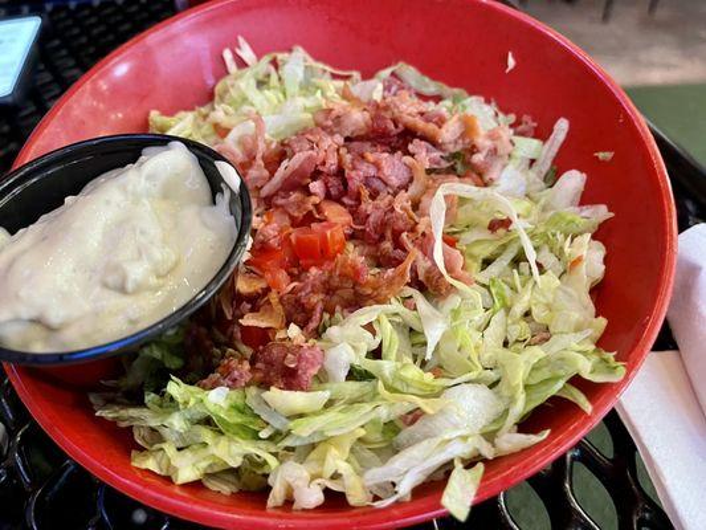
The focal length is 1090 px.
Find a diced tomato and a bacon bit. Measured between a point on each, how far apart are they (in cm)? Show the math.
Diced tomato: pixel (318, 243), depth ≈ 32.4 cm
Bacon bit: pixel (286, 365), depth ≈ 29.7 cm
Difference in the image plane ≈ 3.5 cm
Depth difference = 32.4 - 29.7 = 2.7 cm
Straight-line distance = sqrt(difference in the image plane^2 + depth difference^2) = sqrt(3.5^2 + 2.7^2) = 4.4 cm
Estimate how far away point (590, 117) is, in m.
0.36
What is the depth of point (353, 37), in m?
0.41
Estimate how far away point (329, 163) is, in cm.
34.6
